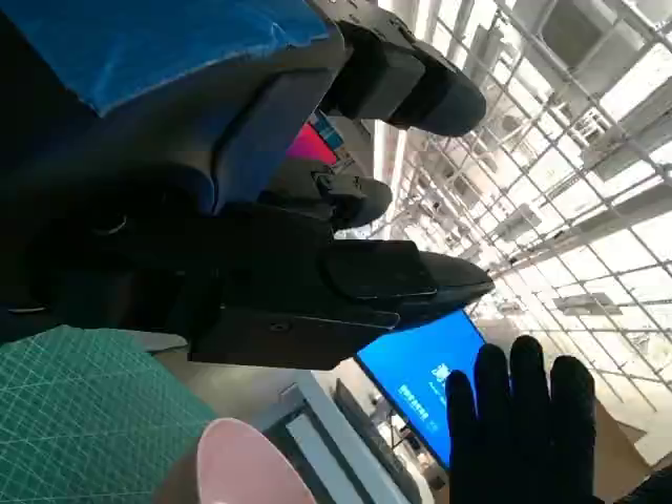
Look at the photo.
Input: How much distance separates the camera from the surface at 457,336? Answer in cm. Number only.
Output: 121.8
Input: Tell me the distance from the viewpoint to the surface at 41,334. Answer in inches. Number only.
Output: 13.7
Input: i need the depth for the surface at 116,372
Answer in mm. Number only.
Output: 409
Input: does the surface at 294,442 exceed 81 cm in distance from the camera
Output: Yes.
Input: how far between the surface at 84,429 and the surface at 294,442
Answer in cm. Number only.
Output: 81.1
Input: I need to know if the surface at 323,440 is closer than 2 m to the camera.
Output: Yes.
